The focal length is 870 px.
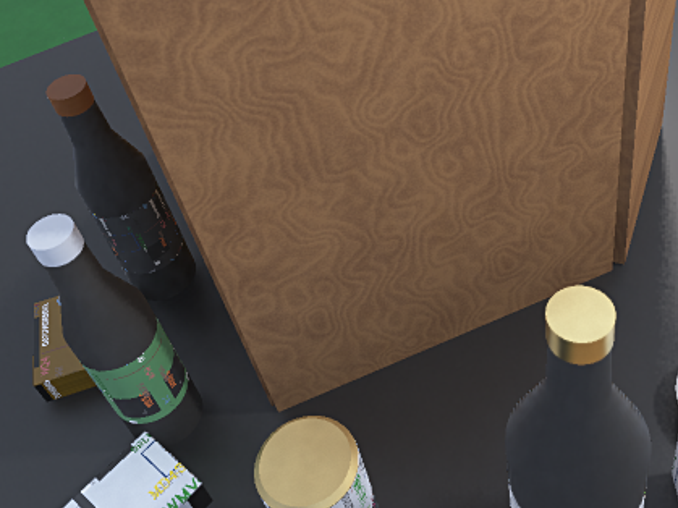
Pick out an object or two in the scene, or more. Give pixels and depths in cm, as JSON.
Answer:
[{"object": "can", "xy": [321, 499], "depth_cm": 54.1}]

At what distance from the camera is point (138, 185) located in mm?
729

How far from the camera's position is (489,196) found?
62.7 cm

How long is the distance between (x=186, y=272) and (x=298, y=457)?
0.31 m

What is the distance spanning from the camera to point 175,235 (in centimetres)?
79.4

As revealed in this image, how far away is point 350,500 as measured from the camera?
1.819ft

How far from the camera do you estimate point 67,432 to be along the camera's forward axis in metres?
0.75

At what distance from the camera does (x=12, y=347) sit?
824 mm

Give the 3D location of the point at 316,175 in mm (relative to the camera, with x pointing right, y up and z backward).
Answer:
(-14, 50, -556)

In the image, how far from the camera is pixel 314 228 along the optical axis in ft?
1.94

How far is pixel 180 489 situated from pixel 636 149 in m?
0.43

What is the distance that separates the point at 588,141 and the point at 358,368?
0.26 m

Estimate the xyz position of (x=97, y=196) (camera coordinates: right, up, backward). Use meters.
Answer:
(-0.193, 0.047, -0.721)

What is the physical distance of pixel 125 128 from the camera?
99.6 cm
